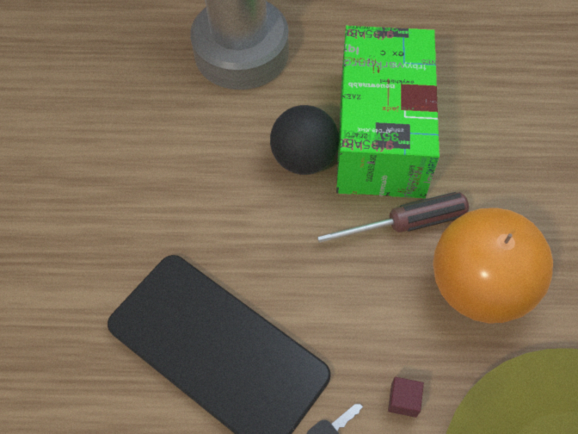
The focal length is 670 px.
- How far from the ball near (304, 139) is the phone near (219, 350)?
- 7 inches.
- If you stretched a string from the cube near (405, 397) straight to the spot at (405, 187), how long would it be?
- 7 inches.
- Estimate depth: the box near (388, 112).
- 20 inches.
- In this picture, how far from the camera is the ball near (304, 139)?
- 20 inches.
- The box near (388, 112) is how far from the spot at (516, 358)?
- 8 inches.
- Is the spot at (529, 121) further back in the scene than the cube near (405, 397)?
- Yes.
